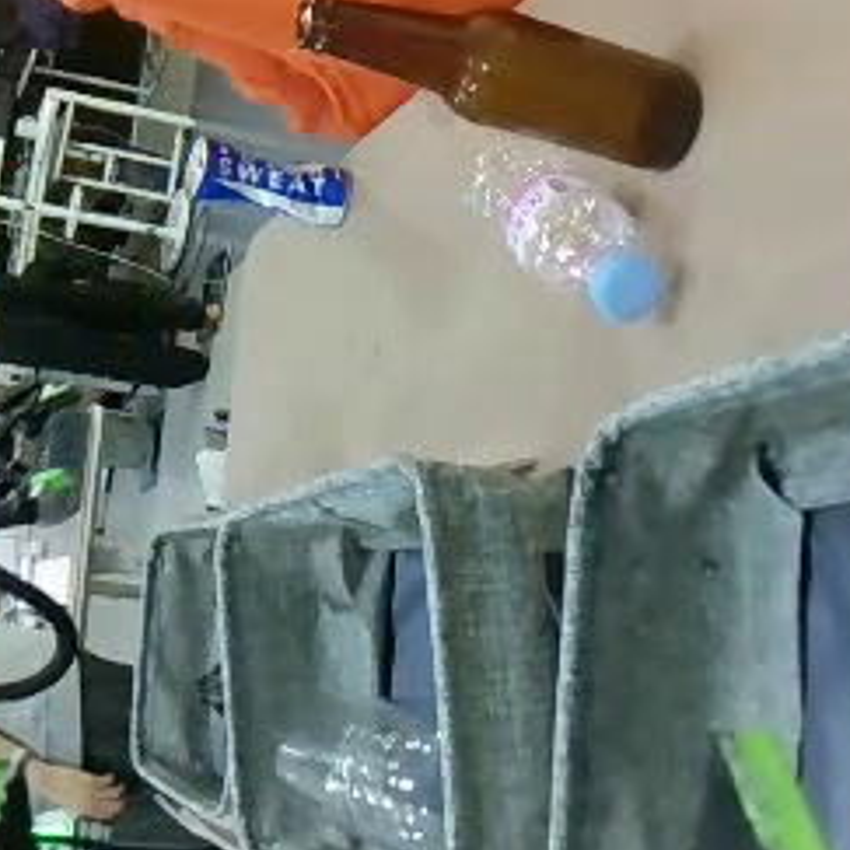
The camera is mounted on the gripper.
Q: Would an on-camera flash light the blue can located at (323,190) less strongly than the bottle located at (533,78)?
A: yes
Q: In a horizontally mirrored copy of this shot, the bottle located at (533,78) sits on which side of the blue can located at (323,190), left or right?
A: left
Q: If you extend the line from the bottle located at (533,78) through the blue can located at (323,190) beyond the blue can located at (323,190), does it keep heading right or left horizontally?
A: left
